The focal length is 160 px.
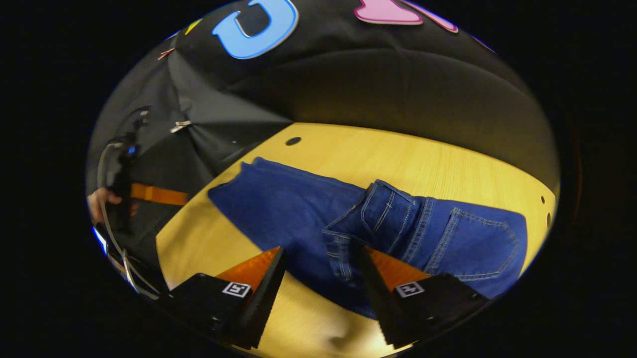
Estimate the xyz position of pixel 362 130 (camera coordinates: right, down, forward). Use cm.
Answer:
(12.3, -17.1, 42.2)

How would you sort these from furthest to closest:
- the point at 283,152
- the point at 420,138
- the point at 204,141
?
the point at 204,141 → the point at 283,152 → the point at 420,138

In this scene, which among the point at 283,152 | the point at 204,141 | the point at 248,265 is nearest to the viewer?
the point at 248,265

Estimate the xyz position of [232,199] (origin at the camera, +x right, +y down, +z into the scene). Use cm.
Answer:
(-20.9, 4.5, 33.8)

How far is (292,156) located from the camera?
41.9cm

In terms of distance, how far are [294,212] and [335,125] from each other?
0.365 meters

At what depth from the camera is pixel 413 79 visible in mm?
192

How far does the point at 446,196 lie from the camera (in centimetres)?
20.5

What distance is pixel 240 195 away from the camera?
0.342 m

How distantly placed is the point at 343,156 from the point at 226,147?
0.686 m

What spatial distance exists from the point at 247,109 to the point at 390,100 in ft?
1.881

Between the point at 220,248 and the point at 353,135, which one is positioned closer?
the point at 220,248

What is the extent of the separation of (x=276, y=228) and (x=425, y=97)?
15.36 inches

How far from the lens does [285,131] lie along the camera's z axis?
584mm

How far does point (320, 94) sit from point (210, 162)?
69.9 cm

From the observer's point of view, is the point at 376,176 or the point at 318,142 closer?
the point at 376,176

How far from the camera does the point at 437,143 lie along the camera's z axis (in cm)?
29.9

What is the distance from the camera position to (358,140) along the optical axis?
0.386 metres

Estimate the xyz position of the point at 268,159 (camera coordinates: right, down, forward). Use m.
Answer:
(-0.149, -0.077, 0.447)

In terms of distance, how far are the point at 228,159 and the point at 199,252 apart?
2.205 ft

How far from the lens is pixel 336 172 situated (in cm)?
32.5

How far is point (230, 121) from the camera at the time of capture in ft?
2.041

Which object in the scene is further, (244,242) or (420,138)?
(420,138)
